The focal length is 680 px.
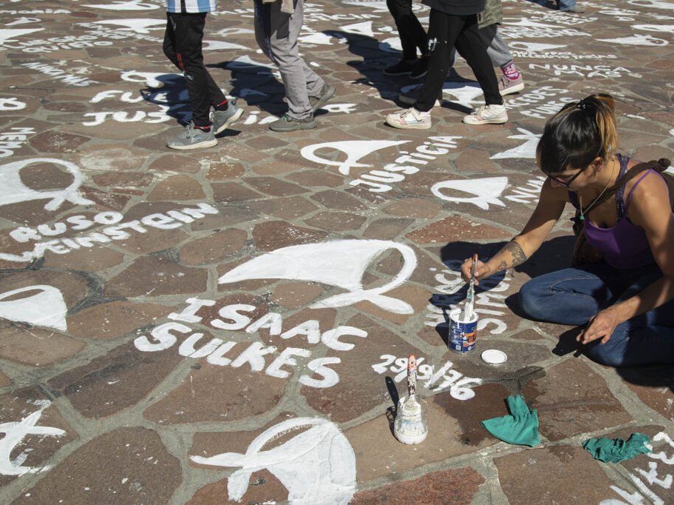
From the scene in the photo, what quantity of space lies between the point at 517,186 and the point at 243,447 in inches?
111

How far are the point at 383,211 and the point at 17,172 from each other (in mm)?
2469

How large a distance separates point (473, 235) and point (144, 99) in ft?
12.0

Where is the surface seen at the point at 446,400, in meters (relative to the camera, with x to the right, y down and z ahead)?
(0.42, 0.56, 2.59)

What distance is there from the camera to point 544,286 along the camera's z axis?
9.81 ft

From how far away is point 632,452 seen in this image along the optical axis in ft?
7.59

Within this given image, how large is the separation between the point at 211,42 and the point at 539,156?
653 cm

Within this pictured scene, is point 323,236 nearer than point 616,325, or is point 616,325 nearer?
point 616,325

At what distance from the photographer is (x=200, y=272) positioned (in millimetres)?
3461

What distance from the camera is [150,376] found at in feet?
8.93

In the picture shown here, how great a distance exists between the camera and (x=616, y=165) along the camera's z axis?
8.58ft

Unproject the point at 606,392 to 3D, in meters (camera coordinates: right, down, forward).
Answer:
(1.04, 0.54, 2.63)

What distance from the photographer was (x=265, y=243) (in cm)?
376

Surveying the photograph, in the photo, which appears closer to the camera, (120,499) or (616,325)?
(120,499)

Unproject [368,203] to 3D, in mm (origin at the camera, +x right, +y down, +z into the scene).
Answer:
(199, -303, 4245)

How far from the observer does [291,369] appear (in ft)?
9.06

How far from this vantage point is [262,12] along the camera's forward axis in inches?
195

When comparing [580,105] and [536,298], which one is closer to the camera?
[580,105]

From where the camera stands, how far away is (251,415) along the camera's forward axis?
2522 millimetres

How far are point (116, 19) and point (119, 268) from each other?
23.2 ft

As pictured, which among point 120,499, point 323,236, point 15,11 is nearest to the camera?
point 120,499

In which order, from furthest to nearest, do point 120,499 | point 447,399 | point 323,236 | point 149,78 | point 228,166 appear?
point 149,78 > point 228,166 > point 323,236 > point 447,399 > point 120,499

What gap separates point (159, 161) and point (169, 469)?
2.96 m
